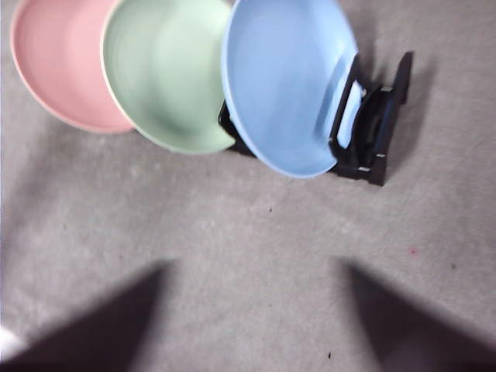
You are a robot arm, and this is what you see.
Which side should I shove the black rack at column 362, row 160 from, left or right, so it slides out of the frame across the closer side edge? left
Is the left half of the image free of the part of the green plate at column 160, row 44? no
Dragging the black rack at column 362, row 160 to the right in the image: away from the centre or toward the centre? away from the centre
